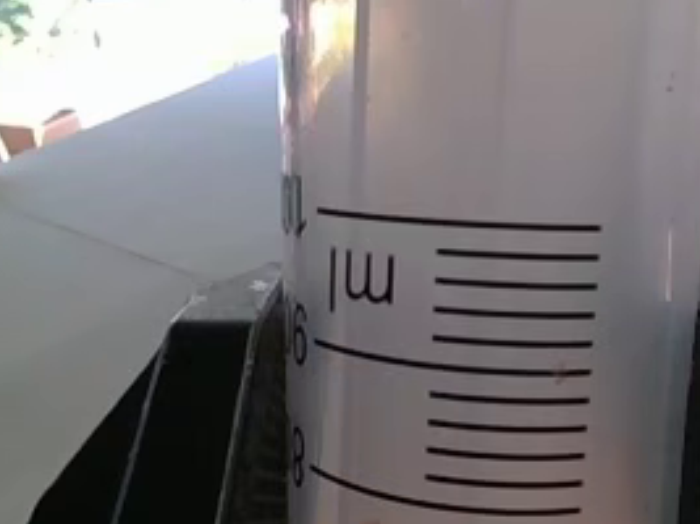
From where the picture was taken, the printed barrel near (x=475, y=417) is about 78 mm away.
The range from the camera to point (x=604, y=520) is 80 mm.
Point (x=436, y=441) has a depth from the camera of 79 mm.
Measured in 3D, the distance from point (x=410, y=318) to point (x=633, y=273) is 17 mm.
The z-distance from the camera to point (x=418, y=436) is 79 mm.
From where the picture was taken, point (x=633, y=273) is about 77 mm away.
